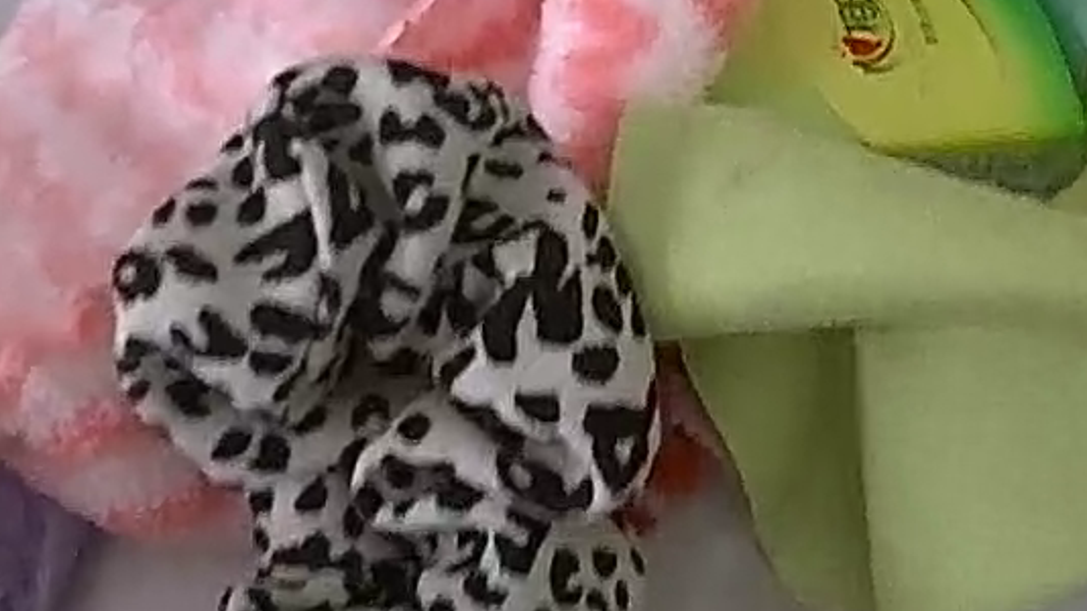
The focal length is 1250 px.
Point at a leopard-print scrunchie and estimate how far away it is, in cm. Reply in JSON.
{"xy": [410, 426], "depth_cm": 14.3}
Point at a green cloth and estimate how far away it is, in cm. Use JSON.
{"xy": [978, 345], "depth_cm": 12.9}
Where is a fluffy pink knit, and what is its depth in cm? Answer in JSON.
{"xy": [145, 139], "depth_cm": 18.3}
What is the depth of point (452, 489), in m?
0.14
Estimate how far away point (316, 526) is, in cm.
14.9
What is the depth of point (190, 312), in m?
0.13
